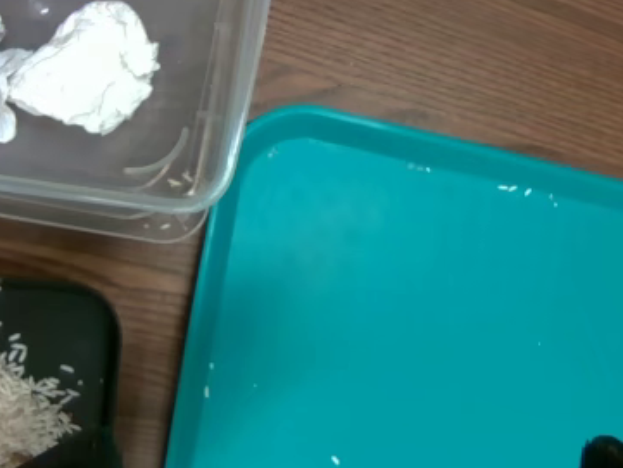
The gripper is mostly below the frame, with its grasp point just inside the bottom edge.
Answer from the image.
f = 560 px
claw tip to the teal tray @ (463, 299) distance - 25.1 cm
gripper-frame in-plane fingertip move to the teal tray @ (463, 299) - right: 6.6 cm, then down: 9.8 cm
